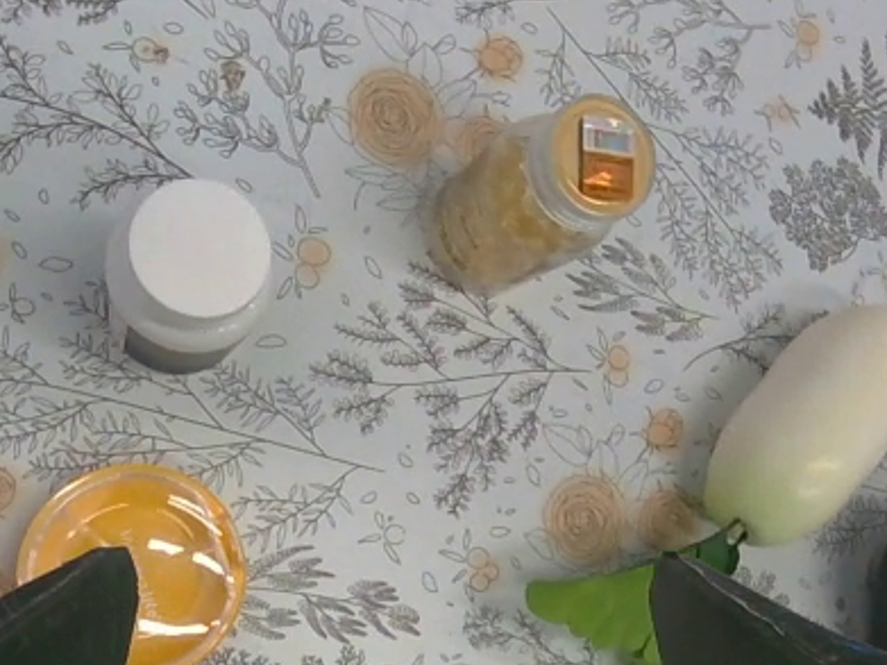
[INFO] the white cap at 189,259 depth estimate: 240 mm
[INFO] fingertips to the orange dish at 155,514 along approach axis: 101 mm
